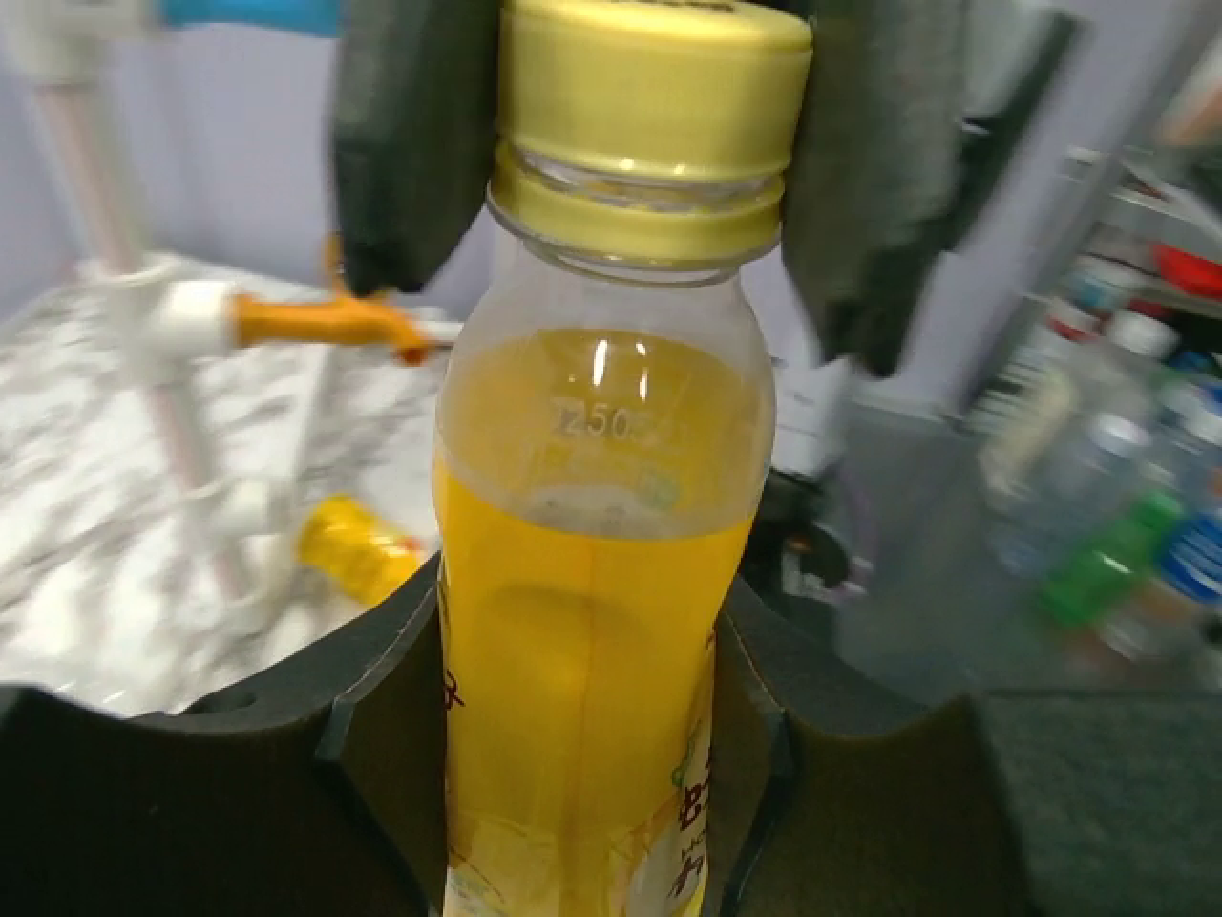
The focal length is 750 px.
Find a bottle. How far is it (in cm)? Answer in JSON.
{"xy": [608, 402], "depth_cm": 8.1}
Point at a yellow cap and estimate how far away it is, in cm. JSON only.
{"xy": [680, 90], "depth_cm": 6.4}
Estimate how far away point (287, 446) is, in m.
0.682
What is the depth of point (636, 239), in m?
0.072
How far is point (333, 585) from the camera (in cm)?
61.4
